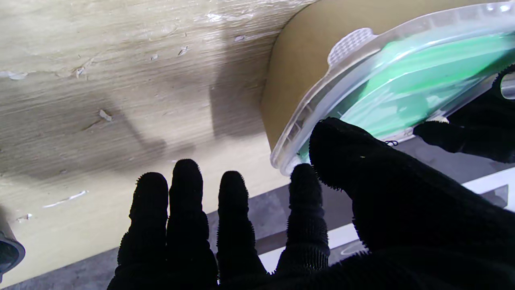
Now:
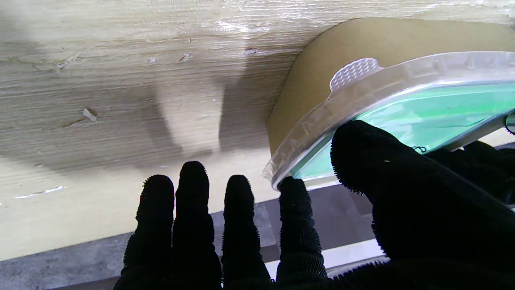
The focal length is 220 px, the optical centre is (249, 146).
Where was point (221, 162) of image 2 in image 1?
[227, 150]
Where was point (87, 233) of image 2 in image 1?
[110, 239]
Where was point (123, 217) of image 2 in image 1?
hidden
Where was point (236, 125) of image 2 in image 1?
[235, 112]
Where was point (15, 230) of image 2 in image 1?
[45, 242]
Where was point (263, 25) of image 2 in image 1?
[247, 12]
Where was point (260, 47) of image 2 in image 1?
[247, 33]
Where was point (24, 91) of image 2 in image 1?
[49, 99]
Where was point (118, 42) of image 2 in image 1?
[124, 44]
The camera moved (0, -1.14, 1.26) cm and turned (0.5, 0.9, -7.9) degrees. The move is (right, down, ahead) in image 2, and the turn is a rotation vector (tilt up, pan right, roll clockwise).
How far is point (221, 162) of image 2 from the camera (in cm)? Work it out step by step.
Match in image 1: (227, 150)
Lens distortion: small
Without the rotation = (227, 150) rotated by (-0.5, -0.9, 7.9) degrees = (223, 149)
Disparity in y = 149 - 162 = -13 px
Pixels from centre = 149 - 146 = 3 px
Depth = (focal length · move down - pixels from centre · move ahead) / disparity = (220 · (-1.14) - 3 · 1.26) / (-13) = (-250.8 - 3.78) / (-13) = -254.58 / (-13) = 19.6 cm
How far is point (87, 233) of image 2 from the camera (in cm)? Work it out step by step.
Match in image 1: (110, 239)
Lens distortion: small
Without the rotation = (110, 239) rotated by (-0.5, -0.9, 7.9) degrees = (93, 222)
Disparity in y = 222 - 233 = -11 px
Pixels from centre = 222 - 146 = 76 px
Depth = (focal length · move down - pixels from centre · move ahead) / disparity = (220 · (-1.14) - 76 · 1.26) / (-11) = (-250.8 - 95.76) / (-11) = -346.56 / (-11) = 31.5 cm
